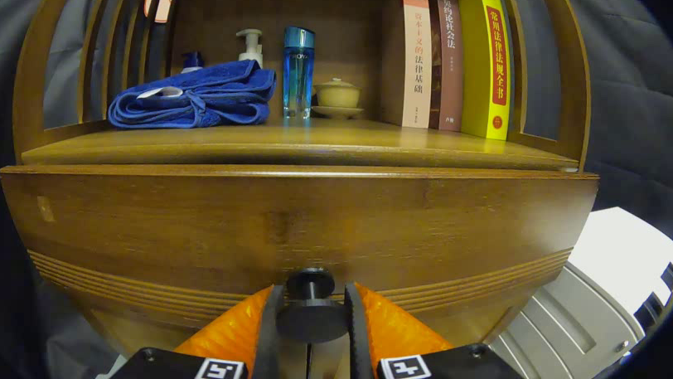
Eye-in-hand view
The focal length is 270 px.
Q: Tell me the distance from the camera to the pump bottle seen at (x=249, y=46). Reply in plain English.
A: In camera coordinates, the pump bottle seen at (x=249, y=46) has a depth of 15.6 inches.
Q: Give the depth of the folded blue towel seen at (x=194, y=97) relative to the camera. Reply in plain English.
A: The folded blue towel seen at (x=194, y=97) lies at roughly 8.5 inches from the camera.
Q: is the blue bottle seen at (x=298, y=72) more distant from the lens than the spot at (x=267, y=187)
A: Yes
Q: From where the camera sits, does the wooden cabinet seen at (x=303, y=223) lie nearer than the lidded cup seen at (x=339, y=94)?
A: Yes
